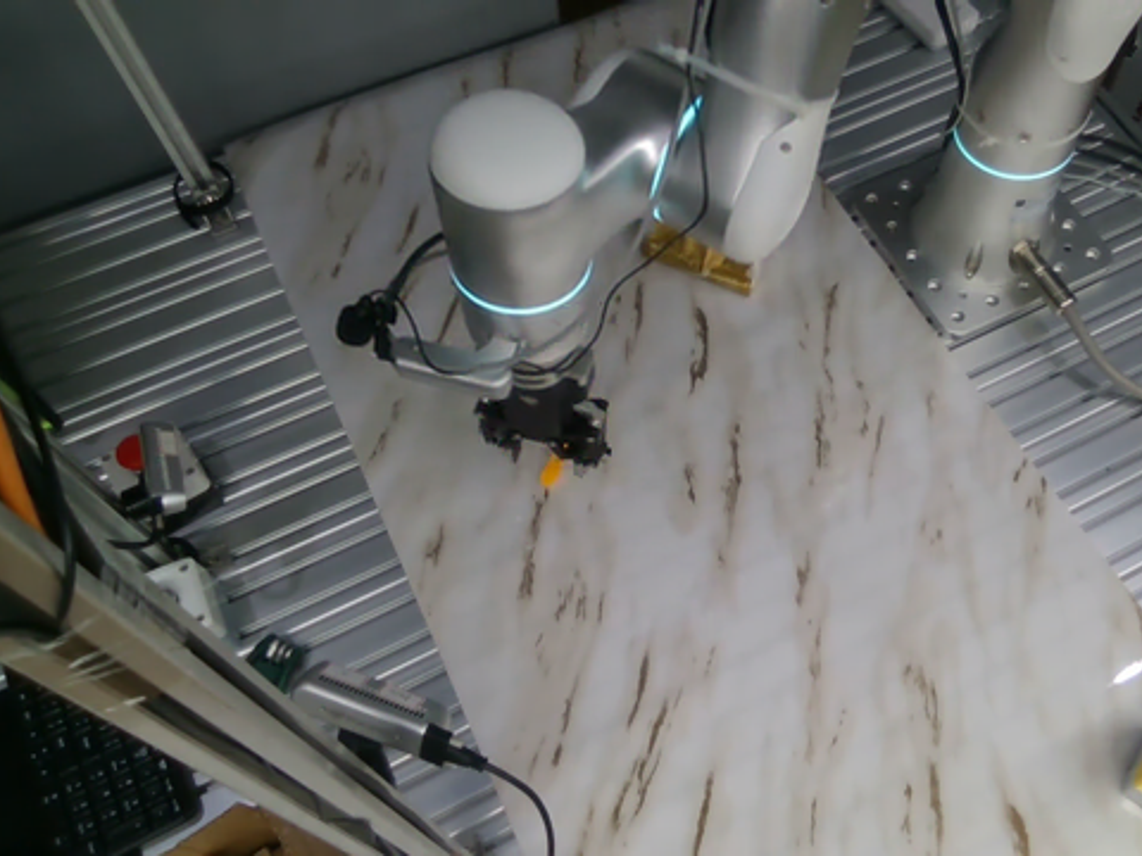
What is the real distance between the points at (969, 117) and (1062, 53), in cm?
14.0
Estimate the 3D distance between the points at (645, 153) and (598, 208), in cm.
4.8
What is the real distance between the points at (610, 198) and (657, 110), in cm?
6.5
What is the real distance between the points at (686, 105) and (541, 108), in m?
0.119
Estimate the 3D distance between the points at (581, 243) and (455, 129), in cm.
13.1
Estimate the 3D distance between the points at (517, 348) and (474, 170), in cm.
18.8
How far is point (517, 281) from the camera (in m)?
0.731
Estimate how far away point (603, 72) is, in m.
0.731
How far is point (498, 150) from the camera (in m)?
0.635
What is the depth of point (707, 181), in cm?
72.4
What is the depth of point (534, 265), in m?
0.719
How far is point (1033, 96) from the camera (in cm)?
99.3
